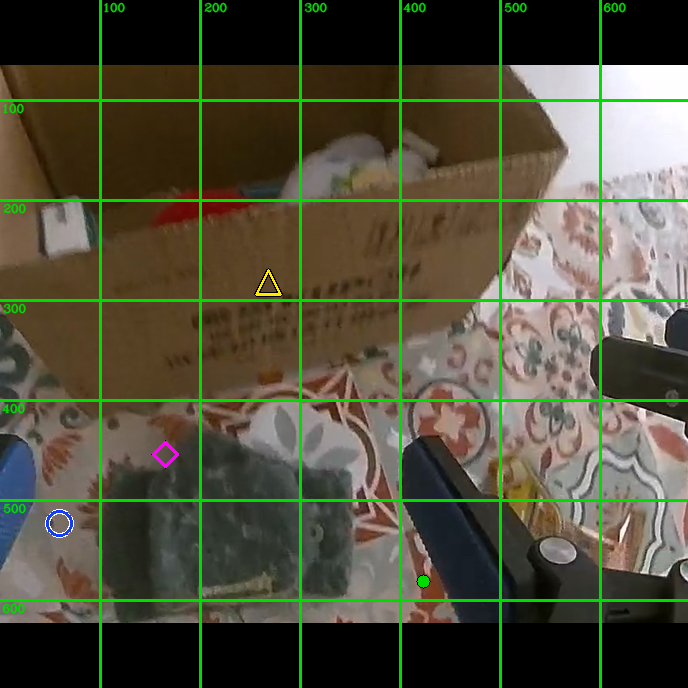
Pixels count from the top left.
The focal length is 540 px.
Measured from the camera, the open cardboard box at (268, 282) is 20.7 cm away.
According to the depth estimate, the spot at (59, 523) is 25.1 cm from the camera.
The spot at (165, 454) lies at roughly 27.9 cm from the camera.
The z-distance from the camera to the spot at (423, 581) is 27.3 cm.
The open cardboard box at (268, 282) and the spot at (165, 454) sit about 13.1 cm from each other.
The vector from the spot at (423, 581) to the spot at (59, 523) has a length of 20.0 cm.
